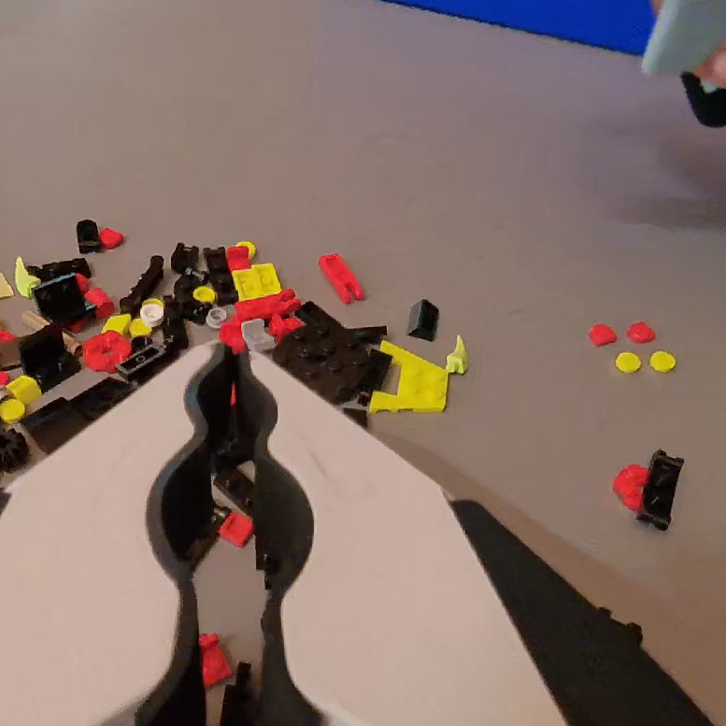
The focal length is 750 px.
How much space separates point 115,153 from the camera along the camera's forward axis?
0.317 m

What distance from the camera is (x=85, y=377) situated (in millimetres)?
235

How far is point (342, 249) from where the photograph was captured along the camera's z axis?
0.305 meters

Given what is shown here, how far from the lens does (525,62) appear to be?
0.435 m

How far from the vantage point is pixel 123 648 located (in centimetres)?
7.0

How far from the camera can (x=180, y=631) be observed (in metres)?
0.073

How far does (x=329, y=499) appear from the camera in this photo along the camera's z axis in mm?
95

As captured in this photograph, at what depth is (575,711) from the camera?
71 millimetres

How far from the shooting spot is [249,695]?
177 mm
